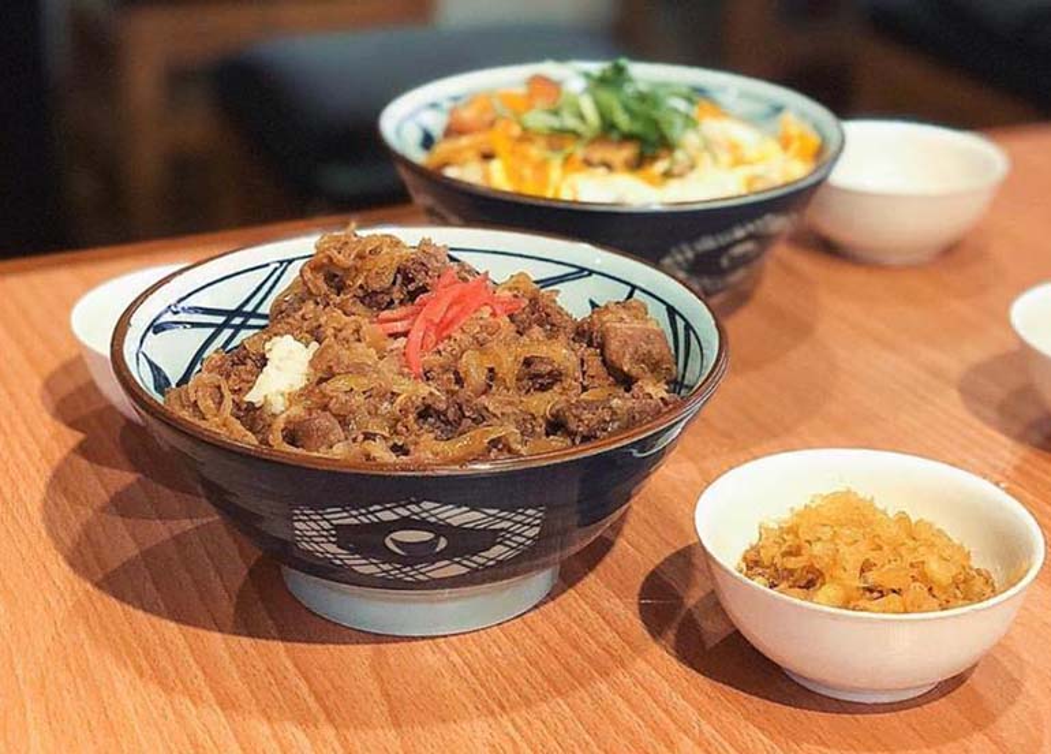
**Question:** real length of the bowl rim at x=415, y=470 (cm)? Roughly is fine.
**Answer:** Roughly 17 centimeters

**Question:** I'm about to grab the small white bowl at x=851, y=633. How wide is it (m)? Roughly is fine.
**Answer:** Roughly 0.10 meters

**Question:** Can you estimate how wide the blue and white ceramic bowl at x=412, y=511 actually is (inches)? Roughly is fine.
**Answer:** Roughly 6 inches

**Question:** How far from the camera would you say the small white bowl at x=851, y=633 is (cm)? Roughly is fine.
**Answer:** Roughly 63 centimeters

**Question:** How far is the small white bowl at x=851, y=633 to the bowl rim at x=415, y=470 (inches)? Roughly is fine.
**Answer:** Roughly 5 inches

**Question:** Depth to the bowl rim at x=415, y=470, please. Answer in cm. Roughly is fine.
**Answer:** Roughly 62 centimeters

